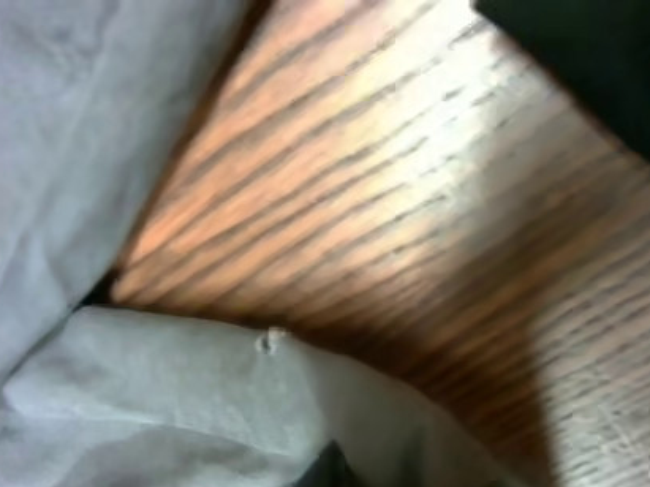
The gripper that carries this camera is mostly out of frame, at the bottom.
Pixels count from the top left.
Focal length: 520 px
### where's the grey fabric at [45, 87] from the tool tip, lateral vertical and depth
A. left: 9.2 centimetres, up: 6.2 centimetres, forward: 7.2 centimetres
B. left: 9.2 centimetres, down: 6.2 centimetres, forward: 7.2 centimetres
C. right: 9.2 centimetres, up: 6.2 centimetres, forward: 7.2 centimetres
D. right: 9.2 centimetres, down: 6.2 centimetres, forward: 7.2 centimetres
A.

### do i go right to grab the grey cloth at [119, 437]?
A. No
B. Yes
A.

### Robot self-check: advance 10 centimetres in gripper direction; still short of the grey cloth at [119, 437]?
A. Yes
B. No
B.

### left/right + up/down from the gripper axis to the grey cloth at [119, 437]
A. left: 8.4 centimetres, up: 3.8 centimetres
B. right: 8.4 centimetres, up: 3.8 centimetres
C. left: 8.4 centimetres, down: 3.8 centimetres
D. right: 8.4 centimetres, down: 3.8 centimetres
C.

